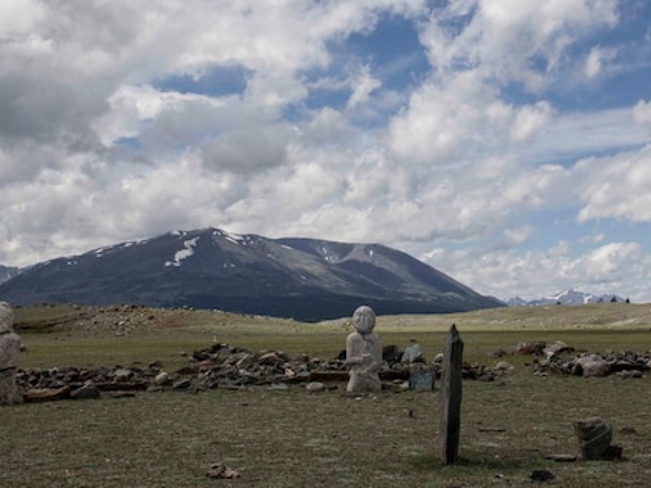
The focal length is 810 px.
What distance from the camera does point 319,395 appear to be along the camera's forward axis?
28.0m

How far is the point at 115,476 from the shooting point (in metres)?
14.1

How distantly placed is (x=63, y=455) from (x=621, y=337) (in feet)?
200

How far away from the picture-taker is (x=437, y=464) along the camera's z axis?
14671mm

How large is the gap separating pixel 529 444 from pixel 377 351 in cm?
1207

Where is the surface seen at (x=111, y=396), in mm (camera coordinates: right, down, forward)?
(-7290, 5221, 28056)

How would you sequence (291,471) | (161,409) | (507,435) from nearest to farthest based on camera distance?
(291,471)
(507,435)
(161,409)

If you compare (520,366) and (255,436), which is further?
(520,366)

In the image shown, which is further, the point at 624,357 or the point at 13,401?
the point at 624,357

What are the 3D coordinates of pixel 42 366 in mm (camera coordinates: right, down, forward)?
(-14573, 6318, 42597)

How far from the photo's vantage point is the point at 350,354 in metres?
28.4

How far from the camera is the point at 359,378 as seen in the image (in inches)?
1109

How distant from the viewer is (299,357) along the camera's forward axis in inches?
1632

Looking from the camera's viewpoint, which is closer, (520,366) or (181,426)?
(181,426)

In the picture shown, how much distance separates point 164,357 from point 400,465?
35.0 metres

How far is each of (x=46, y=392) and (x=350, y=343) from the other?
33.6 feet

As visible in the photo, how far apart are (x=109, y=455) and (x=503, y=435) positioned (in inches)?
332

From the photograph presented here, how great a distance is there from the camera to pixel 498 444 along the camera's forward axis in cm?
1676

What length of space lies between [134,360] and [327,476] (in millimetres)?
33484

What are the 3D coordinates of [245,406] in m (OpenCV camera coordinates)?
(-2.42, 4.95, 24.89)

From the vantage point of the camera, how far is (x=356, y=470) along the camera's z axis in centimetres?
1415

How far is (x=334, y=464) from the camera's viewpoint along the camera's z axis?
48.5ft

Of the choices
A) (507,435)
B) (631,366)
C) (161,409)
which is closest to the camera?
(507,435)
